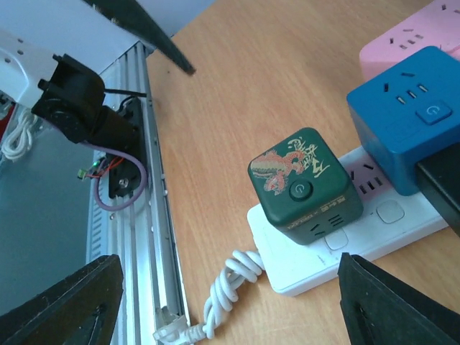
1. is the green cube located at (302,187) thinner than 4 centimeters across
No.
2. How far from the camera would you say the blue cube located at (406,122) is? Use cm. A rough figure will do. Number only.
16
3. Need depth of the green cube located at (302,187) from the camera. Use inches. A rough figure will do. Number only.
7
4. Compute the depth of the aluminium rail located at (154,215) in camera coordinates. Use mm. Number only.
365
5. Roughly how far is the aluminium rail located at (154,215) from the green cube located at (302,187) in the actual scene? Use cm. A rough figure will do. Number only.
24
